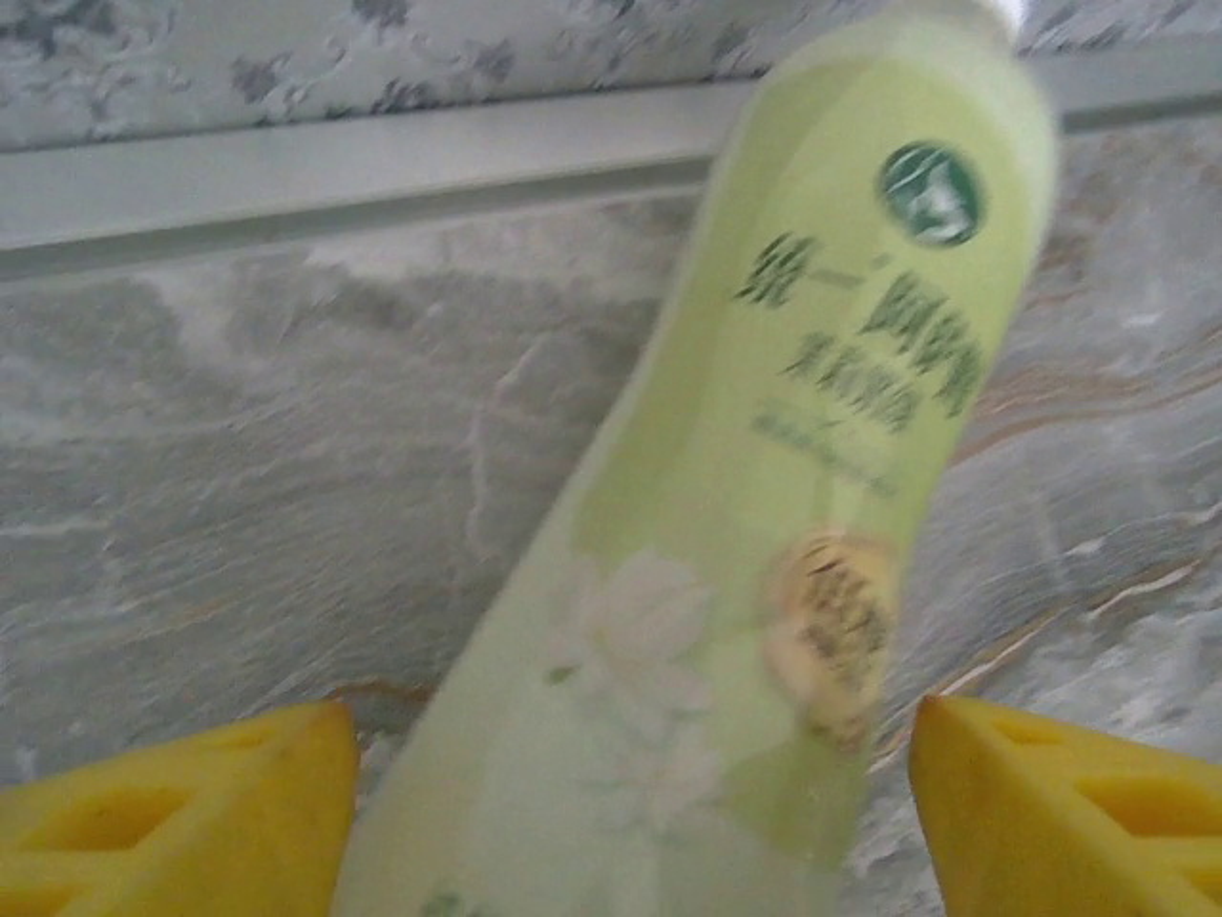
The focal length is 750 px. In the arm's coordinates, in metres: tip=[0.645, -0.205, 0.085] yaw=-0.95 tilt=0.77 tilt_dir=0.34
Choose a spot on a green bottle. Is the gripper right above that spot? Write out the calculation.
Green bottle: at (764, 497)
Where the gripper would land: (630, 741)
Error right in the image ≈ 0.016 m
Error up in the image ≈ 0.031 m
Image right, in the arm's axes = (cos(yaw), sin(yaw)) = (cos(-0.95), sin(-0.95)) = (0.582, -0.813)
Image up, in the arm's axes = (-sin(yaw), cos(yaw)) = (0.813, 0.582)
Move = error right * image right + error up * image up = 0.016 * (0.582, -0.813) + 0.031 * (0.813, 0.582) = (0.035, 0.005) m
New position = tip + move = (0.645, -0.205) + (0.035, 0.005) = (0.680, -0.200) m
Distance to move = sqrt(0.035^2 + 0.005^2) = 0.035 m
Lined up (within 0.02 m)? 0.035 >= 0.02, so no
